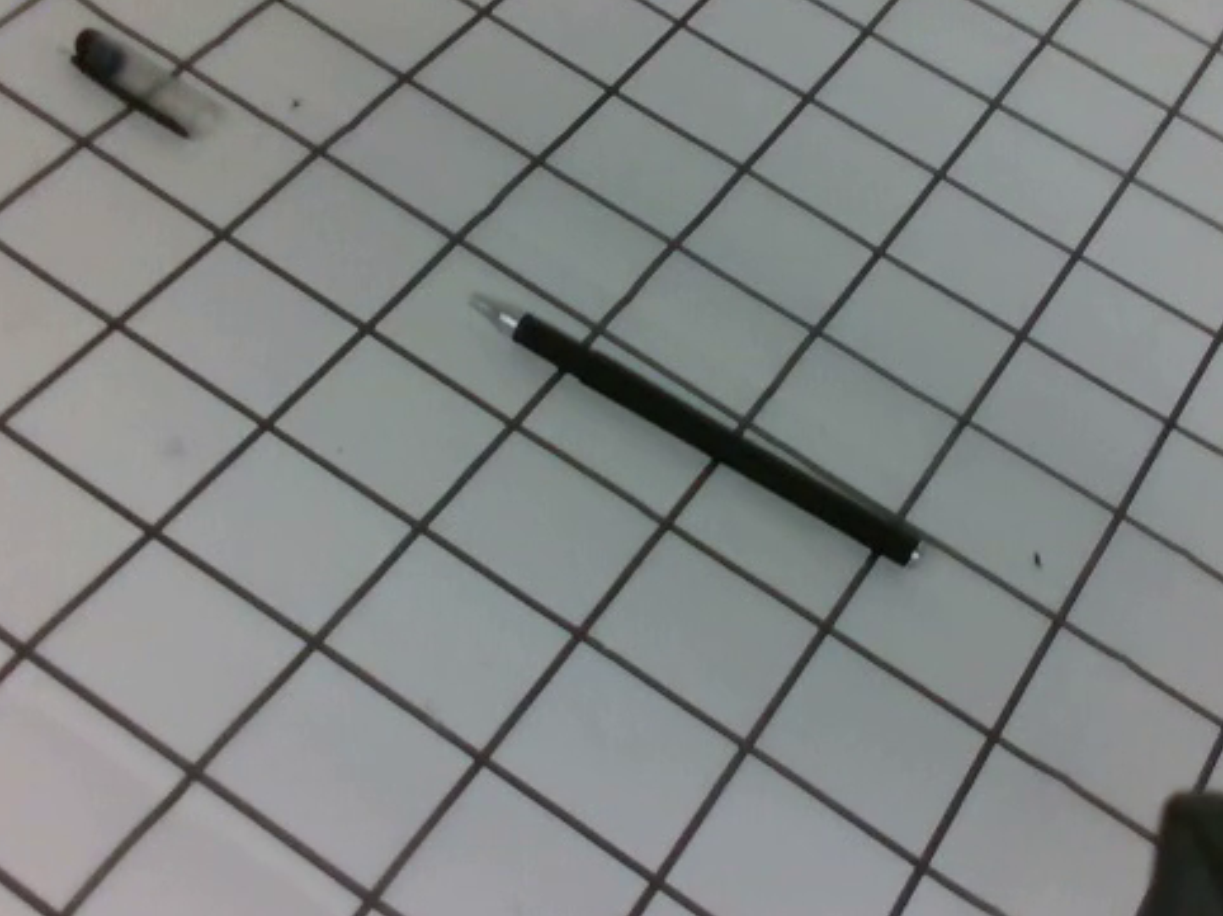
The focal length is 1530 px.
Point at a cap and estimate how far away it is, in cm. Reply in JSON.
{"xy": [135, 77], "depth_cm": 45.2}
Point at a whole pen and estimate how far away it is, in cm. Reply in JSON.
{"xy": [704, 430], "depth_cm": 42.2}
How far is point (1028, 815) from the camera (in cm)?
38.6
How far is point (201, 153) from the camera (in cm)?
44.3
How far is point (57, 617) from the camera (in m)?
0.368
